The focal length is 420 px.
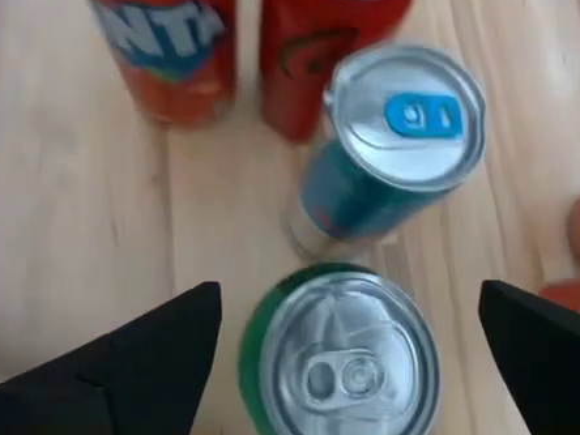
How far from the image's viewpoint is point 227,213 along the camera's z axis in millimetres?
252

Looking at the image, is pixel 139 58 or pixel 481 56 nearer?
pixel 139 58

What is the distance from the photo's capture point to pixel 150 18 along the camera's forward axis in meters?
0.167

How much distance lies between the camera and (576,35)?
1.049ft

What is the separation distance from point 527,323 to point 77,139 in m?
0.251

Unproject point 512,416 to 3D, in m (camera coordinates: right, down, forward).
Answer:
(0.131, 0.117, 0.238)

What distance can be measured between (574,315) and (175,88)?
0.194m

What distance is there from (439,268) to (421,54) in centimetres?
15.5

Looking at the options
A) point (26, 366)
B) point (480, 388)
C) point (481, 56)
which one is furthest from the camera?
point (481, 56)

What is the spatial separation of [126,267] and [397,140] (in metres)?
0.172

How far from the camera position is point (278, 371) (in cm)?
11.6

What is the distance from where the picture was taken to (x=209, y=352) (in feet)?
0.323

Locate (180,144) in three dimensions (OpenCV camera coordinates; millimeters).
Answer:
(-65, -44, 260)

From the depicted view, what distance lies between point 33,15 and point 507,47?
323 millimetres

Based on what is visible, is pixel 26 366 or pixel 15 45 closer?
pixel 26 366

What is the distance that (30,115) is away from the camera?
0.255 m

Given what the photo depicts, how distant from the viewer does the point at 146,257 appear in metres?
0.240

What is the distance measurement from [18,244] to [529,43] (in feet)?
1.204

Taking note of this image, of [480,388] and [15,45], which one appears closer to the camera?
[480,388]

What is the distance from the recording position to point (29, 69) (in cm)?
26.2

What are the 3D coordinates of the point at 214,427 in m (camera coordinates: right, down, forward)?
(-0.039, 0.109, 0.220)

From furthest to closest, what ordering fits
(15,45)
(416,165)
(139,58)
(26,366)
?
(15,45) > (26,366) > (139,58) > (416,165)

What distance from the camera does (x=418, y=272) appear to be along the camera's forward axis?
0.255 metres
